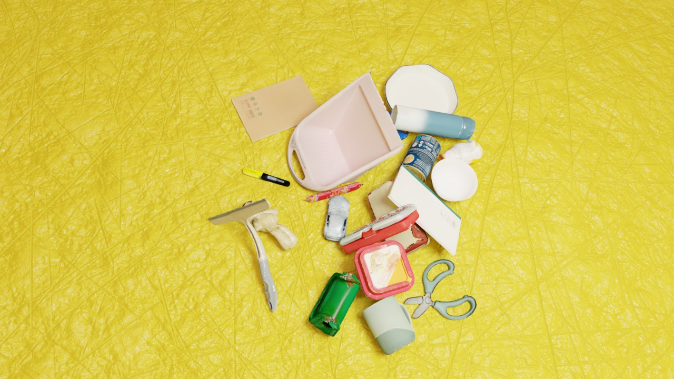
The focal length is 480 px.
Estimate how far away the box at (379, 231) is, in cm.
108.8
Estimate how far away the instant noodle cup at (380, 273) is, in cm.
107.8
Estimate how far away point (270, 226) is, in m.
1.106
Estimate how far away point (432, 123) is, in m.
1.218
